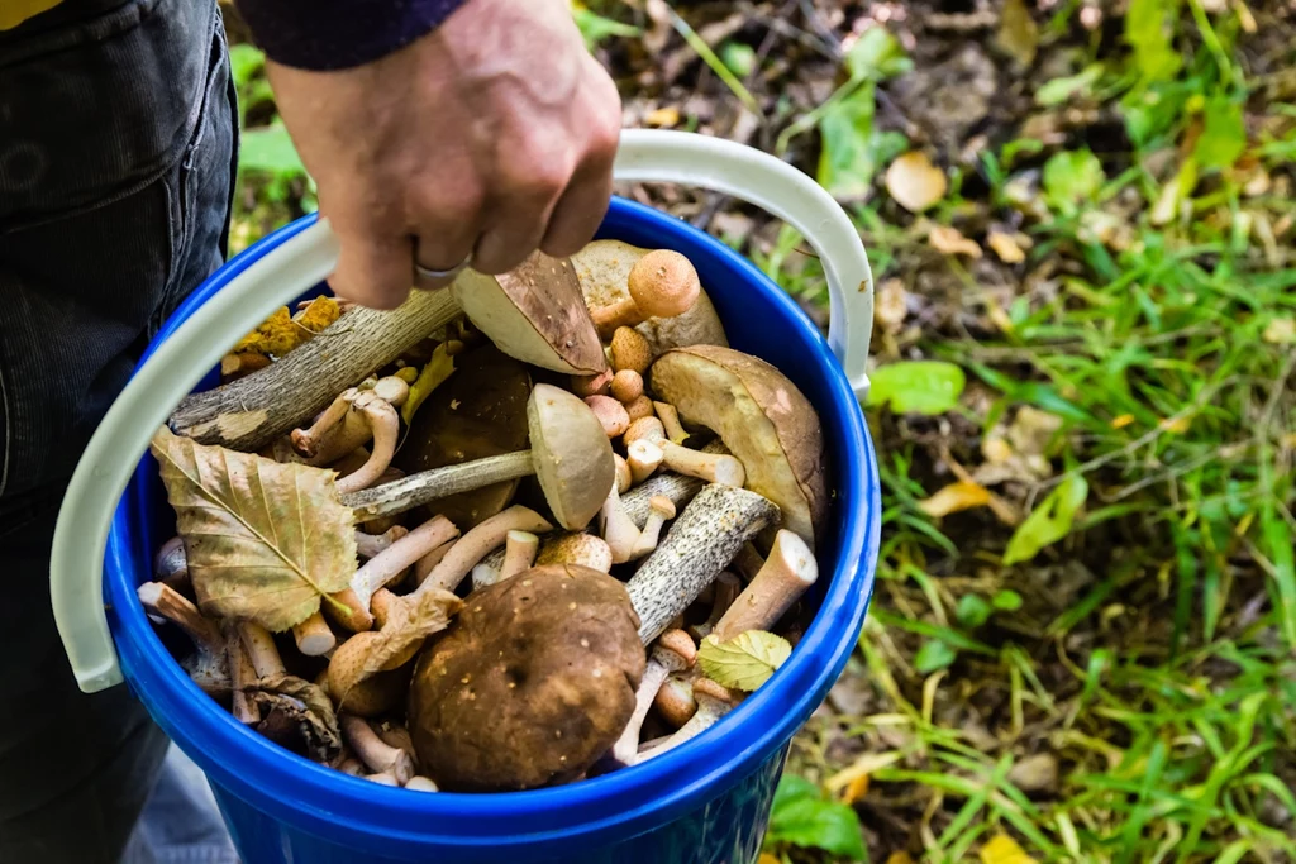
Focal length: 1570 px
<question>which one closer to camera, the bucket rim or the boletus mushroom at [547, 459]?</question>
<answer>It looks like the bucket rim is nearer.</answer>
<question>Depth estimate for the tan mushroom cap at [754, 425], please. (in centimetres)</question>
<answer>The camera is 57.0 cm from the tan mushroom cap at [754, 425].</answer>
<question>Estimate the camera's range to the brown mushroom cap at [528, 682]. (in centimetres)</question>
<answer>Roughly 48.3 cm from the viewpoint.</answer>
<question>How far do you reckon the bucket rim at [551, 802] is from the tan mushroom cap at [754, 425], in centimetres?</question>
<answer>16.8 cm or so.</answer>
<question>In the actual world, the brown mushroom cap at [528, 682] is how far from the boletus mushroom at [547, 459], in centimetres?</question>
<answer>They're about 8.6 cm apart.</answer>
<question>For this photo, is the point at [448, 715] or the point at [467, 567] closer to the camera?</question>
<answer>The point at [448, 715] is closer.</answer>
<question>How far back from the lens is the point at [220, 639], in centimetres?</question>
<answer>I'd estimate 54.3 cm.</answer>
